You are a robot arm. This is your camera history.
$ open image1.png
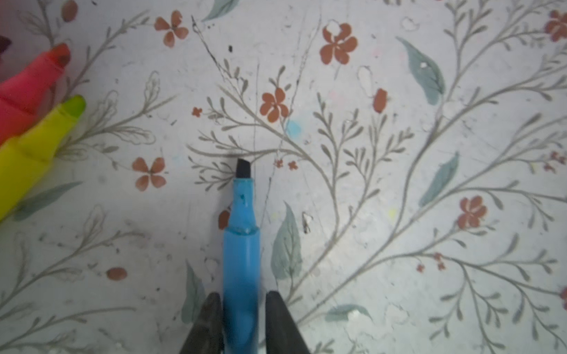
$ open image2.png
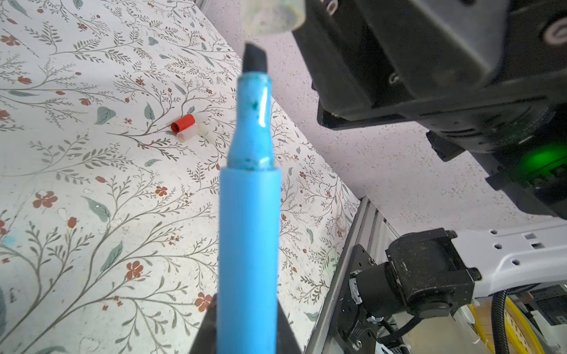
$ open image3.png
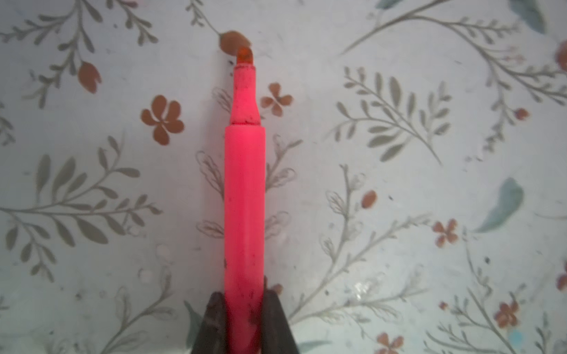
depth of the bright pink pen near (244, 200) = 7.9 centimetres
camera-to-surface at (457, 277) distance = 12.0 centimetres
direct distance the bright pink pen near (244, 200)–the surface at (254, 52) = 5.5 centimetres
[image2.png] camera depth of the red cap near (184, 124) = 32.3 centimetres
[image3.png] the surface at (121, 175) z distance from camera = 8.3 centimetres
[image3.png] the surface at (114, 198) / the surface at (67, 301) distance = 4.5 centimetres
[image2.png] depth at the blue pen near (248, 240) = 5.3 centimetres
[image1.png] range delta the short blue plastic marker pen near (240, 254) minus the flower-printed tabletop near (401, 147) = -2.6 centimetres
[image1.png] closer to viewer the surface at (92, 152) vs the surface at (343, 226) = the surface at (92, 152)
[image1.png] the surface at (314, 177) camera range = 10.6 centimetres
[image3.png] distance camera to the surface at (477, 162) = 11.6 centimetres
